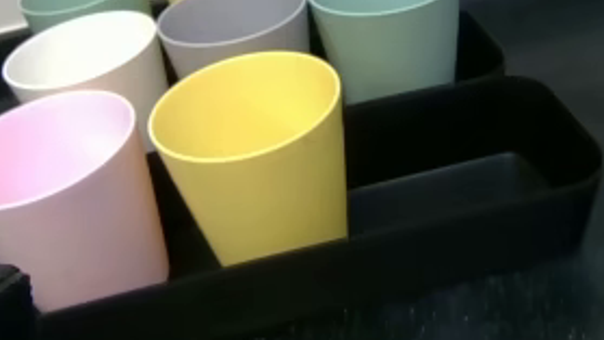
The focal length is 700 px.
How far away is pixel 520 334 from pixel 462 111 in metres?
0.110

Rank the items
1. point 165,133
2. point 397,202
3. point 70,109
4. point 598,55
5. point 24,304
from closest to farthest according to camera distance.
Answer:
point 24,304
point 165,133
point 70,109
point 397,202
point 598,55

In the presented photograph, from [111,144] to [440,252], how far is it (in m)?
0.145

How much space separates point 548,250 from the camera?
0.927 feet

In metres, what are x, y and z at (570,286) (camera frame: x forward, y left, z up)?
(0.281, -0.108, -0.046)

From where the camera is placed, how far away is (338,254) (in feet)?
0.877

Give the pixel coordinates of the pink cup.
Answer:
[57, 189]

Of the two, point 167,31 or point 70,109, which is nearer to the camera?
point 70,109

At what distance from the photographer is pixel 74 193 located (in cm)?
25.2

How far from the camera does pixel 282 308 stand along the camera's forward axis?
28.1 cm

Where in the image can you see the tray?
(518,159)

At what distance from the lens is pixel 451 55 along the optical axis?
349 mm

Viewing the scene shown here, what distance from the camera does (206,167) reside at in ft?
0.801

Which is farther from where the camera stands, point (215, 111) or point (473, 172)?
point (473, 172)

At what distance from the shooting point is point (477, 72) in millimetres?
362

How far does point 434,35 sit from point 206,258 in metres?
0.148

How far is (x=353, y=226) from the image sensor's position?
33.1 cm

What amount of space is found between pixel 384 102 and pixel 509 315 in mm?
109

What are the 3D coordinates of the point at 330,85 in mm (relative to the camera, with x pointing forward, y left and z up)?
(273, -11, 33)

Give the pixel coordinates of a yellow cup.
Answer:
(256, 148)
